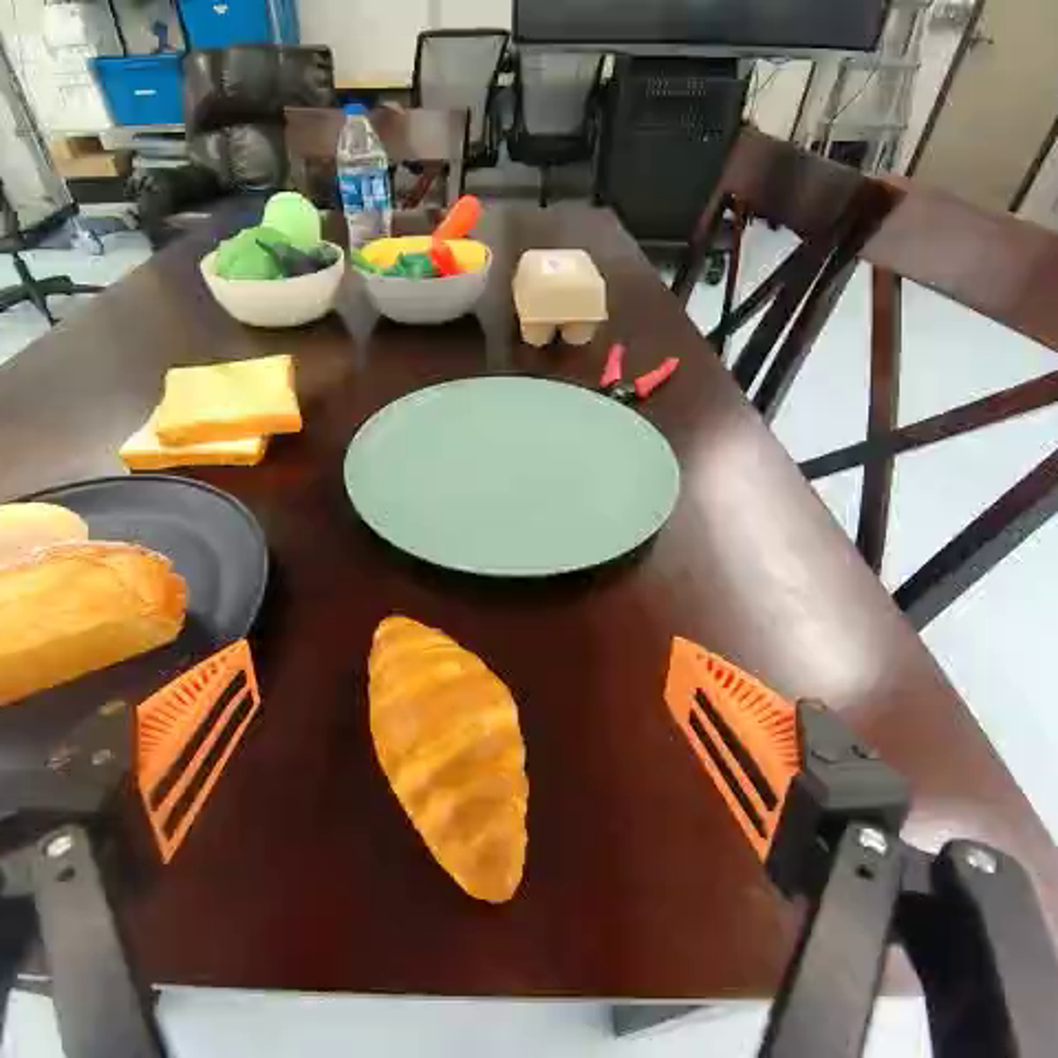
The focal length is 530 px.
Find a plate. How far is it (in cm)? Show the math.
Position in the image: (512, 472)
Endpoints: (344, 477), (677, 477)
Size in the image = 677 - 344 = 333 px
True size ≈ 25.4 cm
Distance = focal length × true size / size in the image = 530 × 25.4 / 333 = 40.4 cm
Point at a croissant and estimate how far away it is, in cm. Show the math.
Position in the image: (450, 761)
Endpoints: (378, 760), (525, 760)
Size in the image = 525 - 378 = 147 px
True size ≈ 6.5 cm
Distance = focal length × true size / size in the image = 530 × 6.5 / 147 = 23.4 cm
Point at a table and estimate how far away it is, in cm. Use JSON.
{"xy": [331, 937], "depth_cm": 21.0}
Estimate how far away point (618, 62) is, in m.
2.375
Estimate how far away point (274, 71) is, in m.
2.325
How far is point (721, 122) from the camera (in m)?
2.463
